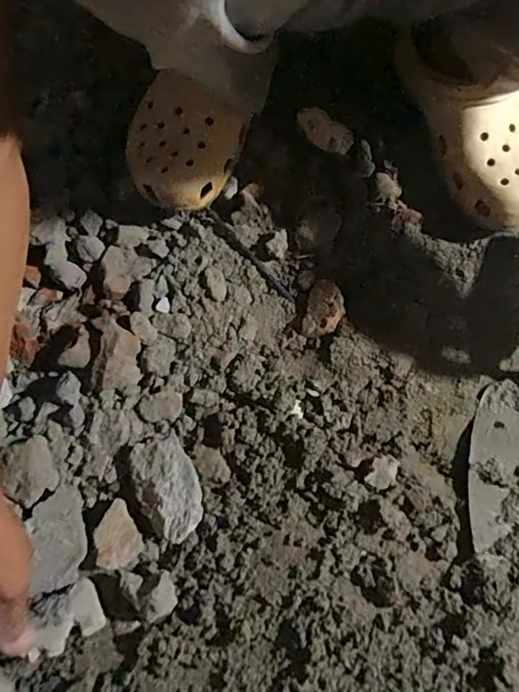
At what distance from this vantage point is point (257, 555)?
43.9 centimetres

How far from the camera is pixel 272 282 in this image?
0.495 metres

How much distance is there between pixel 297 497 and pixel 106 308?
244 millimetres

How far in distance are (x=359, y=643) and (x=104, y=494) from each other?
0.241m

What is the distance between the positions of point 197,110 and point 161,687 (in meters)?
0.482

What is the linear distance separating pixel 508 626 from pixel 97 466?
362 millimetres

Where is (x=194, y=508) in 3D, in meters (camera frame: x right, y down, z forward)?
(-0.052, 0.131, 0.433)

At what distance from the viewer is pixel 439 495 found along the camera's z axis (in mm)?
443

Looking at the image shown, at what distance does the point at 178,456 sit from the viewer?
0.446m

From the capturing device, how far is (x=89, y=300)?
50.1 centimetres

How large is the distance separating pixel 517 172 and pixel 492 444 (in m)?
0.244

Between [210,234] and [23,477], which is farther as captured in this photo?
[210,234]

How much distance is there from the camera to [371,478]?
44.6cm

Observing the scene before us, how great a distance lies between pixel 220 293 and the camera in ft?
1.613

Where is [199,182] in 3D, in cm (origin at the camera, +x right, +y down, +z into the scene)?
(-5.5, -15.0, 46.2)

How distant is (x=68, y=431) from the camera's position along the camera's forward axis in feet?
1.533

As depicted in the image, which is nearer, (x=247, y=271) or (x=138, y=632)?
(x=138, y=632)

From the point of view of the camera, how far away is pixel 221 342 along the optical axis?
48.5cm

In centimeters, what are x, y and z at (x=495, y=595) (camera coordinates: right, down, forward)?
(19.0, 19.8, 42.4)

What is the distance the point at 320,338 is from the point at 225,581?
21.8cm

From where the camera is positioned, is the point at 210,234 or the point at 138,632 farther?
the point at 210,234
